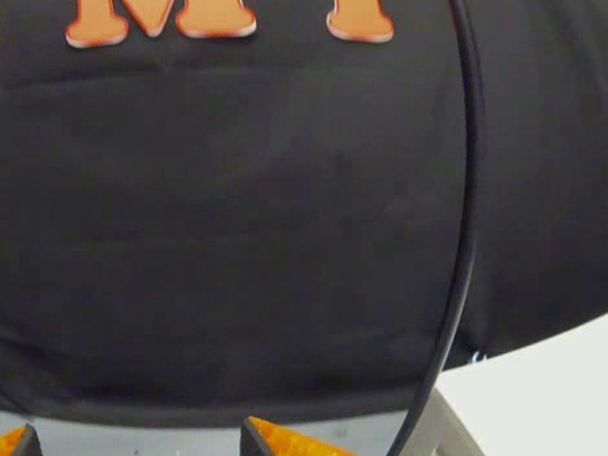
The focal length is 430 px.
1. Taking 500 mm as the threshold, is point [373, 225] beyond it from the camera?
Yes.
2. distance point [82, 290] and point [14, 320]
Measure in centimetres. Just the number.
25.0
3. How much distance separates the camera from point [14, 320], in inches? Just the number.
35.0
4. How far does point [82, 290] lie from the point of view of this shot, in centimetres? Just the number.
90.0
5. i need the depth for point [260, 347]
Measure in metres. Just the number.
1.111
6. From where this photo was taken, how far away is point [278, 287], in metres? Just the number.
1.036
